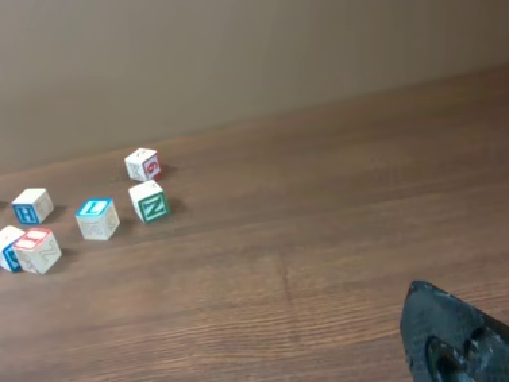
**Question:** If the pale wooden cube at (38, 250) is the target, is a leftward correction in the camera view the wrong move?
Options: yes | no
**Answer:** no

**Question:** To push the pale wooden cube at (38, 250) out of the shot without it ever being centred, should the camera turn left or right?
Options: right | left
**Answer:** right

**Question:** Where should a robot be, right or left of the airplane cube at (31, 204), to pull it away from the side edge of the picture it's nearest?
Options: left | right
**Answer:** right

